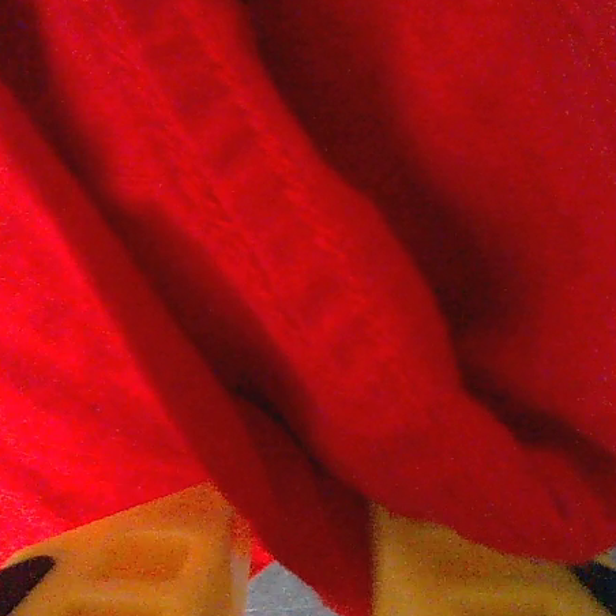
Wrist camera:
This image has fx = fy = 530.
- TCP to the red cloth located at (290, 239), side/vertical/depth components? A rough figure will do. Tell me briefly.
- Should be 0 centimeters left, 5 centimeters up and 1 centimeter back.
